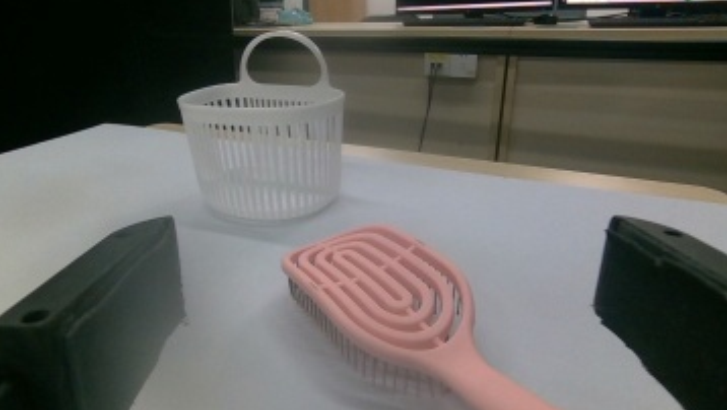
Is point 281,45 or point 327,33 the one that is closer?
point 327,33

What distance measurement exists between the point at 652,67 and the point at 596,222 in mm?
1165

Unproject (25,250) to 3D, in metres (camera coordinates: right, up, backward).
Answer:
(-0.256, -0.035, -0.323)

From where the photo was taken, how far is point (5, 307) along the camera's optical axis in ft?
0.860

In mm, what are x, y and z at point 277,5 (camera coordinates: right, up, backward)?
(-442, 1021, -2226)

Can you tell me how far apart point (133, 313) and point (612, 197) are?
0.394 metres

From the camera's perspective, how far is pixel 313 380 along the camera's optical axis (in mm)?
208

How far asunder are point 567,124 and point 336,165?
1.261 meters

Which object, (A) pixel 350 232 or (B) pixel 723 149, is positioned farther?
(B) pixel 723 149

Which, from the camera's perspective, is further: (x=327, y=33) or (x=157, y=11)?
(x=327, y=33)

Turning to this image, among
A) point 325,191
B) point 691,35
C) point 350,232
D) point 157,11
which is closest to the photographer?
point 350,232

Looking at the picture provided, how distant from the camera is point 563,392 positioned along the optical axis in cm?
19.7

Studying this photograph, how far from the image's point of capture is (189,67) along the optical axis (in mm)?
1437

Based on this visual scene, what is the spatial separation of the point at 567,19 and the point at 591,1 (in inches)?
3.49

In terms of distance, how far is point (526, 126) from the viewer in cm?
147.5

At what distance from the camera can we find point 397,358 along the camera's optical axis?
0.611 ft

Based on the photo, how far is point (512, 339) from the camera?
0.229 metres

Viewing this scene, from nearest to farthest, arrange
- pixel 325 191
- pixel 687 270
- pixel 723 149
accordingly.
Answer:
pixel 687 270 → pixel 325 191 → pixel 723 149

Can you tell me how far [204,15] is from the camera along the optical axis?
1.391m

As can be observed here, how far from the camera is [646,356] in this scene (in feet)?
0.259

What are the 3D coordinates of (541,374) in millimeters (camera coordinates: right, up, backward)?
(82, -79, -207)

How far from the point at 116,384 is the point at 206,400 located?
0.150 meters
